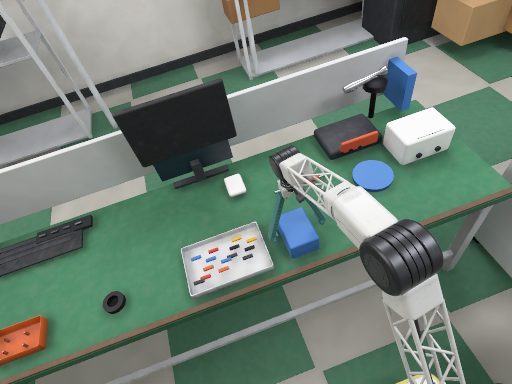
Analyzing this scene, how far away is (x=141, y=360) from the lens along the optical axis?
205.7 cm

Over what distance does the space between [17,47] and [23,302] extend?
8.084 ft

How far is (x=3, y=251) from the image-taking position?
5.573 feet

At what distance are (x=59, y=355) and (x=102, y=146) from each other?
35.70 inches

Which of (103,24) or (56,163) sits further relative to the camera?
(103,24)

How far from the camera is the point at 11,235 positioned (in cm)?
284.4

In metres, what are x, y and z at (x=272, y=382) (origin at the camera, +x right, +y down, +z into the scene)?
(0.090, 1.036, 1.870)

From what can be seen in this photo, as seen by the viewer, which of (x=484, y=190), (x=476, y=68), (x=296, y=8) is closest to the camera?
(x=484, y=190)

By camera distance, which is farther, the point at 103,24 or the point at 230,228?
the point at 103,24

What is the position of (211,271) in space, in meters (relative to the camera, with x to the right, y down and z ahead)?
(-0.191, 0.342, 1.477)

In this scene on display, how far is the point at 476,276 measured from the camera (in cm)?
205.7

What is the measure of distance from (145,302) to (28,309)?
1.767ft

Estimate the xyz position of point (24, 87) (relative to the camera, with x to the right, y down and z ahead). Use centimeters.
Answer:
(-254.7, -115.0, 378.3)

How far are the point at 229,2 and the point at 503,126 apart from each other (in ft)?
8.39

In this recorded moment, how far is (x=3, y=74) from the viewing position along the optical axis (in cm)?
362.7

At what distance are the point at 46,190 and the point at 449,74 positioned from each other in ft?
11.40

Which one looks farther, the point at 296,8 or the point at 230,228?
the point at 296,8

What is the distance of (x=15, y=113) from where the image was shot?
3.88 m

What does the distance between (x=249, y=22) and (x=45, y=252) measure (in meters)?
2.71

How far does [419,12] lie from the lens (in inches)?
133.86

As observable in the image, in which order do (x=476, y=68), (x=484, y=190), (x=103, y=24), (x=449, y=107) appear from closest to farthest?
(x=484, y=190) → (x=449, y=107) → (x=476, y=68) → (x=103, y=24)

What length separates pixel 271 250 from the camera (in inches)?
59.09

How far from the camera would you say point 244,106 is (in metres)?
1.73
